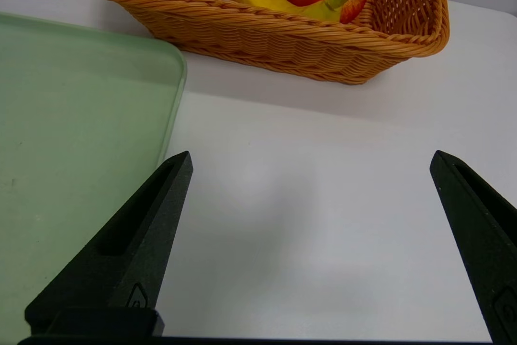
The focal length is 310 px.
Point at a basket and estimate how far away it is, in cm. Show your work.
Pixel: (277, 41)
Opposite edges: (170, 42), (446, 42)
Apparent size = 446 − 170 = 276 px
Actual size ≈ 24.7 cm
Distance from the camera = focal length × actual size / apparent size = 310 × 24.7 / 276 = 27.7 cm
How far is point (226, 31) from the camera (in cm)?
25.9
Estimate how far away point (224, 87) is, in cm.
30.3
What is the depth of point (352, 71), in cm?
29.4
